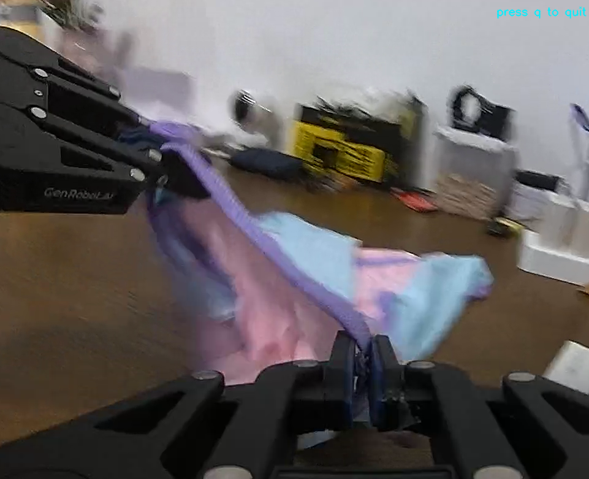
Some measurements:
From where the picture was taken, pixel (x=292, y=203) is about 60 cm away.
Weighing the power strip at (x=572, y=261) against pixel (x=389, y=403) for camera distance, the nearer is pixel (x=389, y=403).
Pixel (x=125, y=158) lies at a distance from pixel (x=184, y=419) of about 13 cm.
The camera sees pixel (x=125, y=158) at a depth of 18 cm.
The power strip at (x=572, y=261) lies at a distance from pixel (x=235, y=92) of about 69 cm.
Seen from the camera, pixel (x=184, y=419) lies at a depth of 7 cm.
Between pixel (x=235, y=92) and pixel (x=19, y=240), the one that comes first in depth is pixel (x=19, y=240).
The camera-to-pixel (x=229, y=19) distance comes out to 84 cm.
